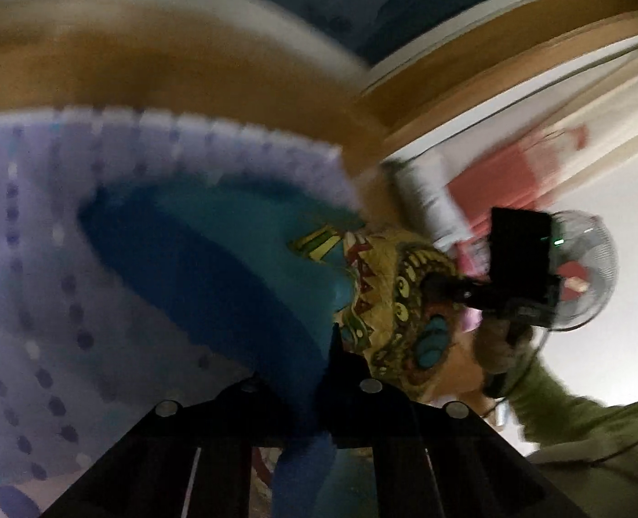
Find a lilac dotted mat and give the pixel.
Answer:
[19, 272]

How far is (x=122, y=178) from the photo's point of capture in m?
0.18

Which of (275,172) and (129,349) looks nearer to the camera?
(129,349)

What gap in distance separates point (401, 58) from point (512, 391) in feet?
1.79

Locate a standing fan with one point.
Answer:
(587, 272)

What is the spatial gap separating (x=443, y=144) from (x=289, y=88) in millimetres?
469

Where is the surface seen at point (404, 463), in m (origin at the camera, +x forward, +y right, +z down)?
(0.048, 0.019, 0.045)

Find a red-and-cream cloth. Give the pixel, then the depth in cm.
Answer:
(496, 172), 54.2 cm

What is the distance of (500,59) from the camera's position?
11.68 inches

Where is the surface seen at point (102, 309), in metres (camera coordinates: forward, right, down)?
(0.147, -0.147, 0.034)

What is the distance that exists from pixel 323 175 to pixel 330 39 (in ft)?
0.72

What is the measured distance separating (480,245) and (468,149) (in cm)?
42.4

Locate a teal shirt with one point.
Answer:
(223,263)

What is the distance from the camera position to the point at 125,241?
0.573ft

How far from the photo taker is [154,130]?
218 millimetres

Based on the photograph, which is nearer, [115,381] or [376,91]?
[115,381]

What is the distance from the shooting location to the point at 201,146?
0.840ft

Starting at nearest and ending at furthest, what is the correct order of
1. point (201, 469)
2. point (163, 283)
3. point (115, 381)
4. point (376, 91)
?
point (201, 469), point (115, 381), point (163, 283), point (376, 91)

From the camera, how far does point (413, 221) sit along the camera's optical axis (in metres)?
0.58

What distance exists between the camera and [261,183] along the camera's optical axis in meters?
0.30

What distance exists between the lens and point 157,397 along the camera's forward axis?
0.506 feet

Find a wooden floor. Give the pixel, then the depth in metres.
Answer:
(132, 67), 0.174 metres
